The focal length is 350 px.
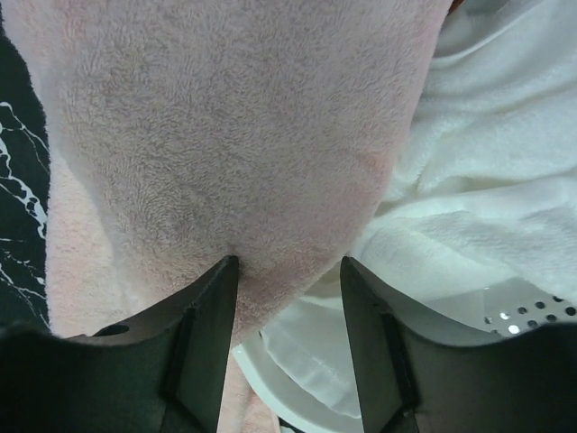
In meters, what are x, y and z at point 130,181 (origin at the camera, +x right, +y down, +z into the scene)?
(-0.066, -0.016, 0.142)

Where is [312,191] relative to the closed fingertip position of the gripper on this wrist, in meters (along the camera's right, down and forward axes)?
(0.011, -0.032, 0.004)

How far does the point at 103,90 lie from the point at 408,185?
13.6cm

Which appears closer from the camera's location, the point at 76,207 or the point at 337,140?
the point at 337,140

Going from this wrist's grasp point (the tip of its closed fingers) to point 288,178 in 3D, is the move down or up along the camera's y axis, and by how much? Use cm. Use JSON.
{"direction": "up", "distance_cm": 3.7}

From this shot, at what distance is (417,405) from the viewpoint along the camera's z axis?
2.53 inches

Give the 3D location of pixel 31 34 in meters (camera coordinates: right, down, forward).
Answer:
(-0.094, -0.067, 0.126)

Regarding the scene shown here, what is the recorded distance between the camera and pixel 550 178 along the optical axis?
159 mm

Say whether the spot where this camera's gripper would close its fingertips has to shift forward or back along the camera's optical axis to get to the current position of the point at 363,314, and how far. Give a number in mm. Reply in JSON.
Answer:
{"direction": "back", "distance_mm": 46}

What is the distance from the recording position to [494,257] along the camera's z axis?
17.1 cm

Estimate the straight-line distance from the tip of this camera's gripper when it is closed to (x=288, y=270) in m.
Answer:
0.009

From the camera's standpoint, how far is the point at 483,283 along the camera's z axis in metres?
0.21

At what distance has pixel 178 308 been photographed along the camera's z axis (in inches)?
3.60

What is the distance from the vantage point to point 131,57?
0.13 meters

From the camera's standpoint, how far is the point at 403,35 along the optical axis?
14.4cm

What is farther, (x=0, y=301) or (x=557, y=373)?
(x=0, y=301)

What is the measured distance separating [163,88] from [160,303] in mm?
83

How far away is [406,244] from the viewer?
18.7 centimetres

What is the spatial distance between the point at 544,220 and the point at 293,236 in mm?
116

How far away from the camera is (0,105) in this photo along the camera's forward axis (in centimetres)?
23.9

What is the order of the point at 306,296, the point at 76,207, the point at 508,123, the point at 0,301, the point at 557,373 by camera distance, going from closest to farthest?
1. the point at 557,373
2. the point at 508,123
3. the point at 306,296
4. the point at 76,207
5. the point at 0,301

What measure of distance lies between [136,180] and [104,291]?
18.5 centimetres

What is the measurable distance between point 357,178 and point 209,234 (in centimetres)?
6.9

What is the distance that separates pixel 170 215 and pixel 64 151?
1.92 inches

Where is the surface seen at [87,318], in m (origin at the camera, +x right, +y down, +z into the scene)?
(-0.176, 0.084, 0.299)

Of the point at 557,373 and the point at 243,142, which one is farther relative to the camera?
the point at 243,142

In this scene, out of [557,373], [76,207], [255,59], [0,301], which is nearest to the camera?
[557,373]
